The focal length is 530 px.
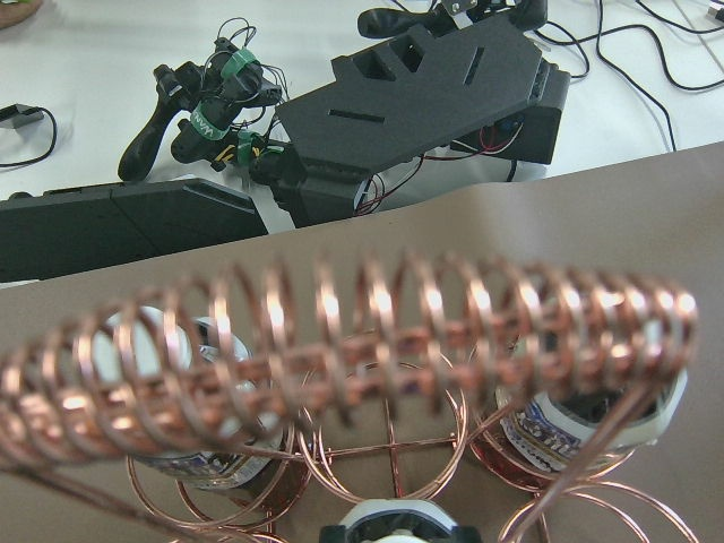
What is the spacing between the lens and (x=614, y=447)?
19.7 cm

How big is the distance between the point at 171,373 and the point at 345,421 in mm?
263

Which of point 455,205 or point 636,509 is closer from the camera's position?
point 636,509

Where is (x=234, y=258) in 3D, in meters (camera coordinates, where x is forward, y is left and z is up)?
(0.444, 0.108, 0.014)

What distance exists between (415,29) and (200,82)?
0.226m

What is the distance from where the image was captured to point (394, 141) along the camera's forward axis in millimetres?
449

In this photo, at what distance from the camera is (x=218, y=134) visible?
1.779 feet

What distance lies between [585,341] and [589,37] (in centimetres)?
66.2

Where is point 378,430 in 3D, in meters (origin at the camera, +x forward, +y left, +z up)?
(0.371, -0.011, -0.110)

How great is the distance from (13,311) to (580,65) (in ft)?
2.188

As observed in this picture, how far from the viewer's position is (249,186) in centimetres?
60.5

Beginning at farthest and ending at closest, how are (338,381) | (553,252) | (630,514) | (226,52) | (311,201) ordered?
1. (226,52)
2. (311,201)
3. (553,252)
4. (630,514)
5. (338,381)

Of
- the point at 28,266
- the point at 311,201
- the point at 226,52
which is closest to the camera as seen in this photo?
the point at 311,201

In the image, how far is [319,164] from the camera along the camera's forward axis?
17.85 inches

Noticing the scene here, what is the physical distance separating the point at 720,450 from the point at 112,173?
0.660m

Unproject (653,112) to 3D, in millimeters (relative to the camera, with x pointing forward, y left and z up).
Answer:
(604, -335, 187)

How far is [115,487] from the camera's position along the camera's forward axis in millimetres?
370

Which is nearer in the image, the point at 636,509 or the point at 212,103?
the point at 636,509

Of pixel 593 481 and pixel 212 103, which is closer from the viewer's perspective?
pixel 593 481

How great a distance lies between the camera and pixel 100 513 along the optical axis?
14.31 inches

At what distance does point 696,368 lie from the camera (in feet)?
1.205

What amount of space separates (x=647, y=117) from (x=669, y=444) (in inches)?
16.03

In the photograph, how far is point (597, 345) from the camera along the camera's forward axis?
0.136 metres
